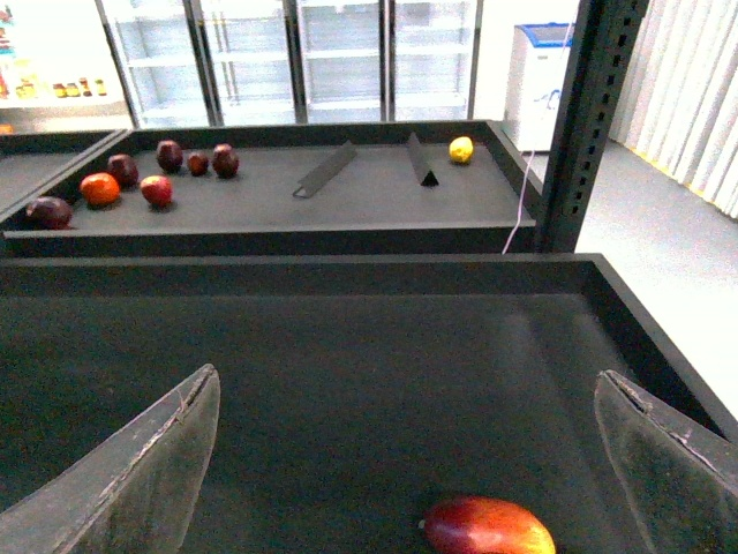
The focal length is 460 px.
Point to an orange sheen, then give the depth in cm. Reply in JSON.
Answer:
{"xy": [487, 528], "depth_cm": 44.3}

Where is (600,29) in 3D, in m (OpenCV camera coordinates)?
(0.318, -0.349, 0.627)

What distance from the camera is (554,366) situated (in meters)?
0.67

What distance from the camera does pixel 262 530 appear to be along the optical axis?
0.48 metres

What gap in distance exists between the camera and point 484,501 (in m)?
0.47

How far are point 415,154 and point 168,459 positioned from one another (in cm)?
133.9

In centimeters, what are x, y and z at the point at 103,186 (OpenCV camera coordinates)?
(-67.9, -24.5, 116.3)

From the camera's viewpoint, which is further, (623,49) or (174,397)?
(623,49)

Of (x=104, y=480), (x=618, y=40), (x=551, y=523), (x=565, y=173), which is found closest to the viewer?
(x=104, y=480)

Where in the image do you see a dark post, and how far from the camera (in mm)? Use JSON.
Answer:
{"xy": [582, 128], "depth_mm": 690}

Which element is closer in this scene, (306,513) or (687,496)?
(687,496)

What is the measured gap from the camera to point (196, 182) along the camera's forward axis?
128.2 centimetres

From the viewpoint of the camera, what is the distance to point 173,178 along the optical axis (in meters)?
1.31

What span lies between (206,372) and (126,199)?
1.29 metres

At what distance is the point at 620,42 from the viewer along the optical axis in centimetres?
61.3

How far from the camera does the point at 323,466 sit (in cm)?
54.0

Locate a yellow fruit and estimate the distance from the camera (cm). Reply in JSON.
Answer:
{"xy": [461, 149], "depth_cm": 131.1}

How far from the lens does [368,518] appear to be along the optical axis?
481 millimetres

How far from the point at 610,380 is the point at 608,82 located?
68.8 centimetres

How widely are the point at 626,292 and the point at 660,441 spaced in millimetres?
718
